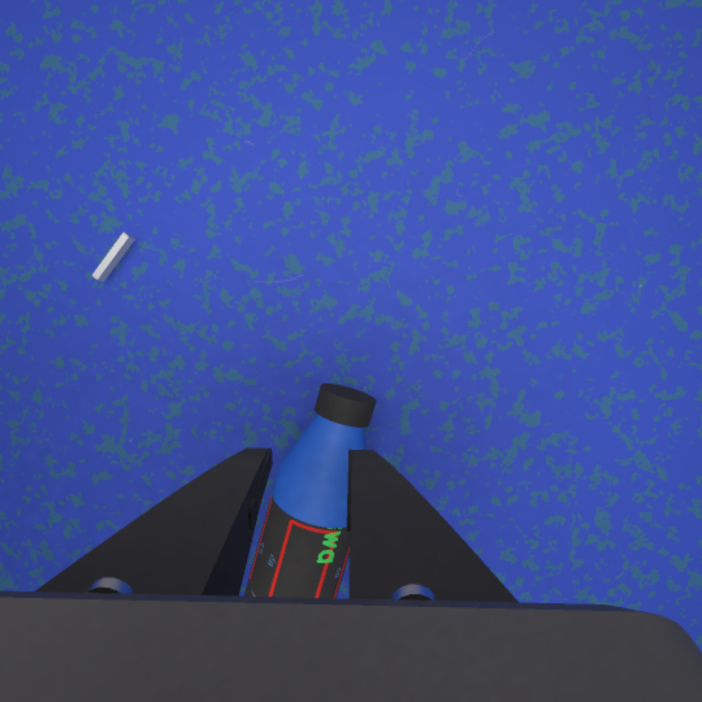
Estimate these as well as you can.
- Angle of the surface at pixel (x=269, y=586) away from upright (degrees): 63
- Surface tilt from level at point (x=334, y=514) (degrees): 24
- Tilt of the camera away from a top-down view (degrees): 7
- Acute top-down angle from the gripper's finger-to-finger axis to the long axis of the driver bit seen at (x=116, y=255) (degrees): 51
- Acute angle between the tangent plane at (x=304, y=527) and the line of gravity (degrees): 85
